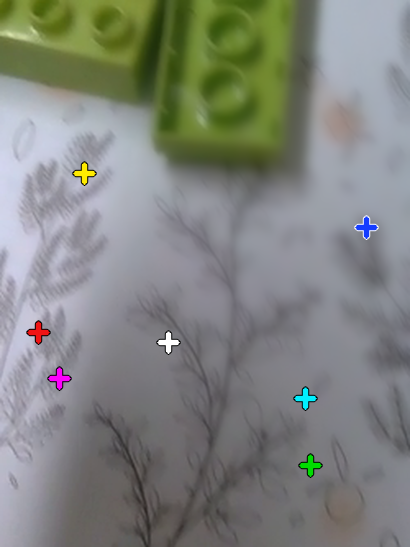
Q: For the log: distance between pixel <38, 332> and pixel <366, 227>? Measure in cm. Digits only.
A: 8.7
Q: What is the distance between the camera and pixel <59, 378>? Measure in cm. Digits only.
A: 15.5
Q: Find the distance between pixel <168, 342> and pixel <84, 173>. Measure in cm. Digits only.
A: 5.0
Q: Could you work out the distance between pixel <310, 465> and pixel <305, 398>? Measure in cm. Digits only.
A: 1.6
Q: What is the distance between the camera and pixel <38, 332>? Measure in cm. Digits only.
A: 15.8
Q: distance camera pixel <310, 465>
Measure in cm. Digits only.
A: 15.0
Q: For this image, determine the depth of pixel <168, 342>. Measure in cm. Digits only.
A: 15.8
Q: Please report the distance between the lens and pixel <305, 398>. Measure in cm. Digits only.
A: 15.4
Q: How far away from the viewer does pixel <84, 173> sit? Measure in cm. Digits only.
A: 17.0
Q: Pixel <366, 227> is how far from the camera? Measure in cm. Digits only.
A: 16.6
